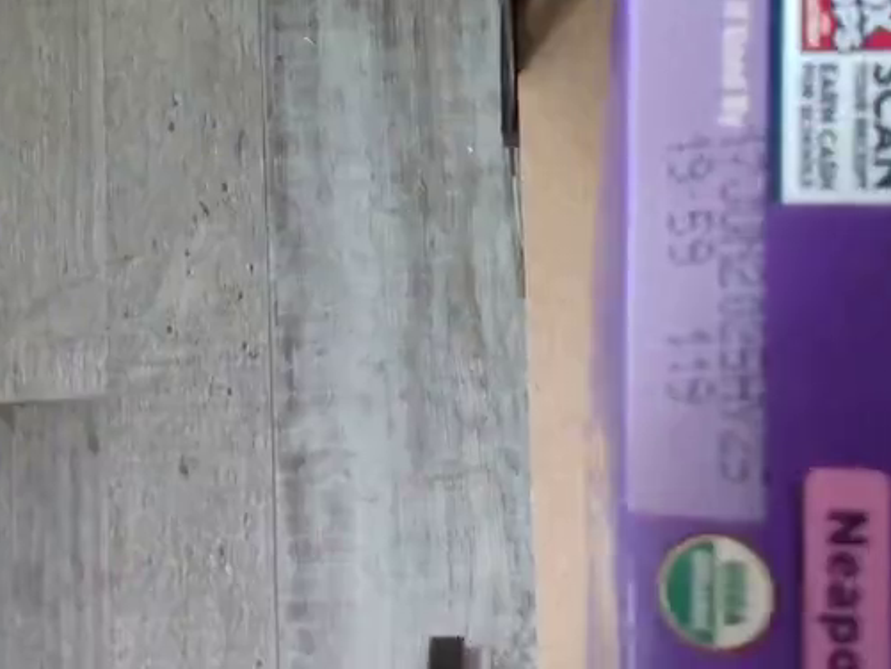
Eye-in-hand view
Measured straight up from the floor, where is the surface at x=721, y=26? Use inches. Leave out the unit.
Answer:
10.9
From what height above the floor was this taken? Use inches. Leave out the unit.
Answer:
14.6
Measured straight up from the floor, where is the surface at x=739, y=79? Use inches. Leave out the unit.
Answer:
10.9
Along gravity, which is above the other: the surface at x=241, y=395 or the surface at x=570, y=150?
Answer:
surface at x=570, y=150
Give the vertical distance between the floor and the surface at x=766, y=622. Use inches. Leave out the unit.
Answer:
10.8
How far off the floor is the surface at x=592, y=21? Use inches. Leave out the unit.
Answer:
2.9
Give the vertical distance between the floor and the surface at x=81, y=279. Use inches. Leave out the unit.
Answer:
0.0
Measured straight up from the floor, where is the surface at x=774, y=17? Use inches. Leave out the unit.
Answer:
10.9
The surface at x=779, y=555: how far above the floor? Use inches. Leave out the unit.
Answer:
10.8
